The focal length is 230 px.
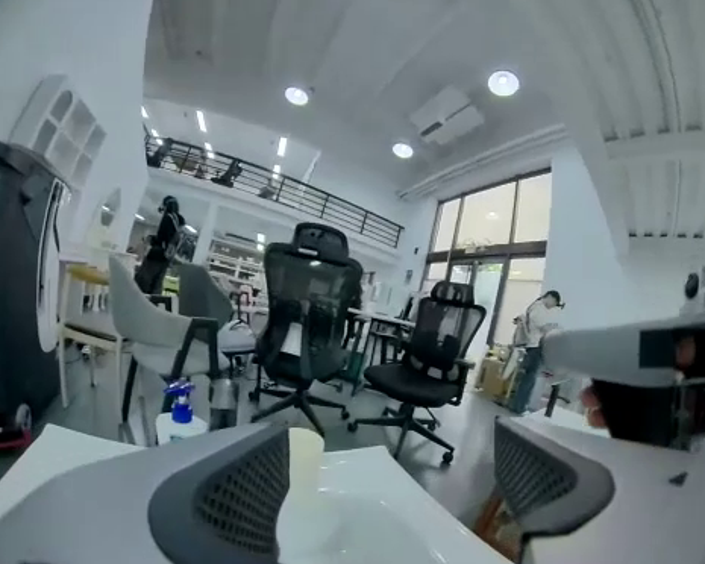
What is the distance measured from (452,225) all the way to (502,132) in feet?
8.235

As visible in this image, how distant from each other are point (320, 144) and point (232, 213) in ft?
9.397

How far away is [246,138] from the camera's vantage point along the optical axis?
5.695m

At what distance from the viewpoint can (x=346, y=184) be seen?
635.2 centimetres

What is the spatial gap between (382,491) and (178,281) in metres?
1.410

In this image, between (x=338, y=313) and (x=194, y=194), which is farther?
(x=194, y=194)

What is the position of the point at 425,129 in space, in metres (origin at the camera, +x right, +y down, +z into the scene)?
(1.387, -3.201, 4.173)

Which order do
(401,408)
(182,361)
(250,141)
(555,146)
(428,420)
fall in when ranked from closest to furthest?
(182,361) < (401,408) < (428,420) < (555,146) < (250,141)

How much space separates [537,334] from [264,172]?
268.19 inches

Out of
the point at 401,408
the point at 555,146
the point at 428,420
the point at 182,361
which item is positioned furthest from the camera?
the point at 555,146

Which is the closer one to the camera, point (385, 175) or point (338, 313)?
point (338, 313)

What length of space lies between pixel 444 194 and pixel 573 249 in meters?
3.903

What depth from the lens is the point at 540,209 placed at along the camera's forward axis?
11.243 ft

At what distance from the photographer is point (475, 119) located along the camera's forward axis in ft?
12.025

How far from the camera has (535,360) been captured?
1.949 metres

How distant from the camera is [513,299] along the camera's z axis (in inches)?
143.05

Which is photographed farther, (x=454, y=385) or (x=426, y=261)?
(x=426, y=261)

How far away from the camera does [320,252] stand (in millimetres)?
1079

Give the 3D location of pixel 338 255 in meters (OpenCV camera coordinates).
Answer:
(-0.066, -0.126, 1.096)

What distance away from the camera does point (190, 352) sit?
810 millimetres

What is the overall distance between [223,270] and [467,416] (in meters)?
6.228

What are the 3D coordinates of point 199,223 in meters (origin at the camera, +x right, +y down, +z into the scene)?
(-3.935, -1.535, 5.467)

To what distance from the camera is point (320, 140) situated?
5791mm
